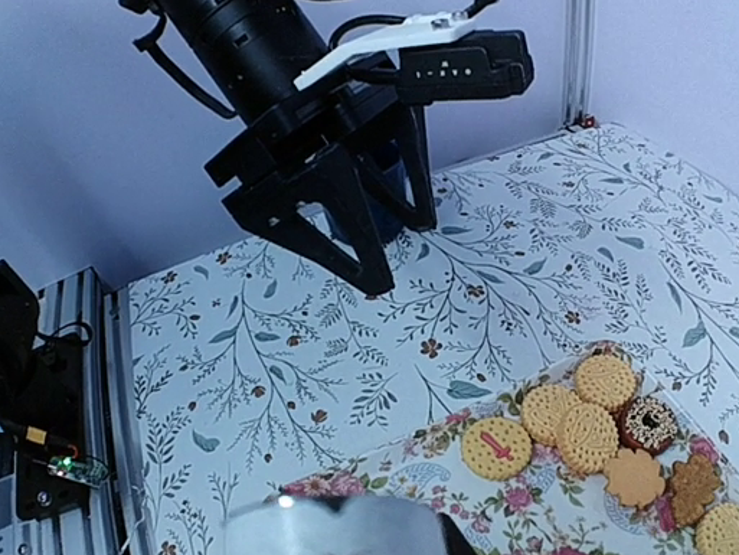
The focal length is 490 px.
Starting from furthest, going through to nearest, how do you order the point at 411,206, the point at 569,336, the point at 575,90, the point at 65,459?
the point at 575,90
the point at 569,336
the point at 65,459
the point at 411,206

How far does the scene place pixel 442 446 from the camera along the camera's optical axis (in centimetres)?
32.2

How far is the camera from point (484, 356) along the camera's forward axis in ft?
1.239

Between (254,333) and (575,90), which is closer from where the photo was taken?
(254,333)

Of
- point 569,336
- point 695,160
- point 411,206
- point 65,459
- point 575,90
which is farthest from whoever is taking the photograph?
point 575,90

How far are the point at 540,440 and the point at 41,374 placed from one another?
1.256 feet

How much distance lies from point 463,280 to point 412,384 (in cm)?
12.2

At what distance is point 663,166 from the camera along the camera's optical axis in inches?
21.81

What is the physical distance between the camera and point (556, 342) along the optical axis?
1.239 feet

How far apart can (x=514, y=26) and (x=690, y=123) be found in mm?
269

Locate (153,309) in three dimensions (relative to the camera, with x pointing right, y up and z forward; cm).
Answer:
(-22.0, -3.2, 46.7)

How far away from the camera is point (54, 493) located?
302mm

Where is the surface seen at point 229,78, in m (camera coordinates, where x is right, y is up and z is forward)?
(-0.064, 0.093, 0.210)

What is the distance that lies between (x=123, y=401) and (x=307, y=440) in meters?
0.176

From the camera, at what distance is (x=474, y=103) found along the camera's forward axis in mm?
633

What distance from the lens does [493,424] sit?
322mm

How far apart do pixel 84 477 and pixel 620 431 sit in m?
0.394

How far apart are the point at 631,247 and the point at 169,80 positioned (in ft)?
1.661

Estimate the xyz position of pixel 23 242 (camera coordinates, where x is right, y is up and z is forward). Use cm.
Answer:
(-40.8, 4.3, 48.0)

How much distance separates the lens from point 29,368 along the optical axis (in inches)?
12.64

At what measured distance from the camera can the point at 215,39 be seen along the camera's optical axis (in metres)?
0.200

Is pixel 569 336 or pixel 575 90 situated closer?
pixel 569 336

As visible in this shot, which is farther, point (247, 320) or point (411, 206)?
point (247, 320)
